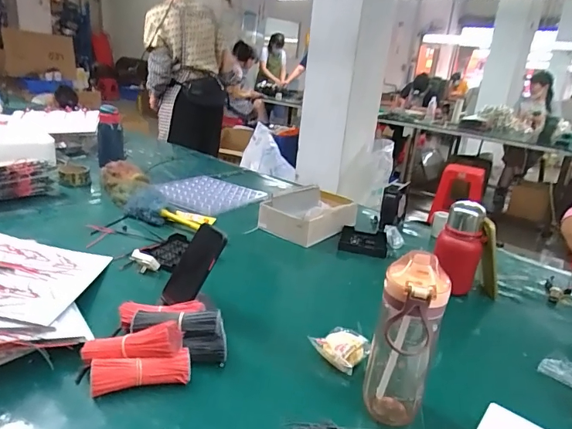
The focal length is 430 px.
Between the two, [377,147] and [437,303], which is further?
[377,147]

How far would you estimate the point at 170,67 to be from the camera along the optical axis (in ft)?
6.721

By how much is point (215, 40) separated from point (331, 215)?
1.449 meters

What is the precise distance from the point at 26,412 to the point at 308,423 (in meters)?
0.326

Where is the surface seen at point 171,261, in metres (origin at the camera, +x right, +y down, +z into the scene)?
(-0.230, 0.094, 0.865)

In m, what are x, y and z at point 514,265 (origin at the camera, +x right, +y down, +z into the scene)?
(0.535, 0.120, 1.009)

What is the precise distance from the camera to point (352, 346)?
62.4 cm

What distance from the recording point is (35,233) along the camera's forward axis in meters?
0.948

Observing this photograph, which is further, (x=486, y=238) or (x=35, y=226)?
(x=35, y=226)

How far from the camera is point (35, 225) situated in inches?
38.50

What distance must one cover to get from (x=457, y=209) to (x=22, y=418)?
0.751 metres

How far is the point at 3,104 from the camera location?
2156mm

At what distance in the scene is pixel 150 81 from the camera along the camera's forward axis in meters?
2.113

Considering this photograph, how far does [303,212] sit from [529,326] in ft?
1.722

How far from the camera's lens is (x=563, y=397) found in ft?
2.004

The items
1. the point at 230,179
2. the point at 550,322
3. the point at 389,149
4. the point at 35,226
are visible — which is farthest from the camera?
the point at 389,149

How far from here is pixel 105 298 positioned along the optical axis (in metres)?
0.725

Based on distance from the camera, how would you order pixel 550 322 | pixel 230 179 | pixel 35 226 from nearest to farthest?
pixel 550 322
pixel 35 226
pixel 230 179

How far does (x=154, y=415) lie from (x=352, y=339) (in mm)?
294

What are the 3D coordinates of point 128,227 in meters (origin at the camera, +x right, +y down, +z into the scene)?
(-0.369, 0.030, 1.012)

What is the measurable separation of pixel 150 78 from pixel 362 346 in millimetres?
1865

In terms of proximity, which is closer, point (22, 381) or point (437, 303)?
point (437, 303)

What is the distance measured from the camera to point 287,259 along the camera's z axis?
101.5 cm
